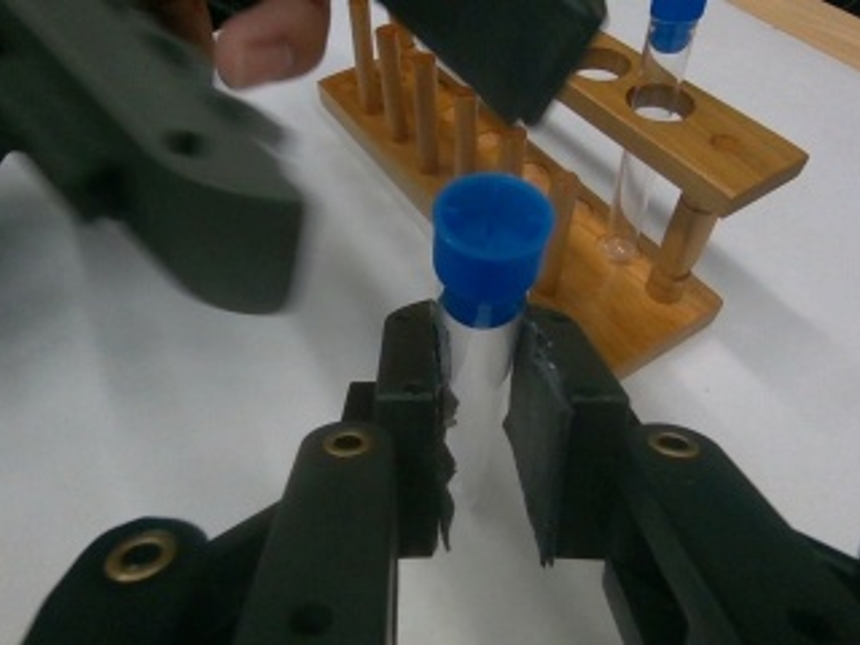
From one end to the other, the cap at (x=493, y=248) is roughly 0.020 m.
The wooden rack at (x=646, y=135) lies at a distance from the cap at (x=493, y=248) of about 0.145 m.
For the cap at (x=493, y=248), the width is 0.013 m.
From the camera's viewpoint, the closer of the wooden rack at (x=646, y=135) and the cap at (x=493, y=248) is the cap.
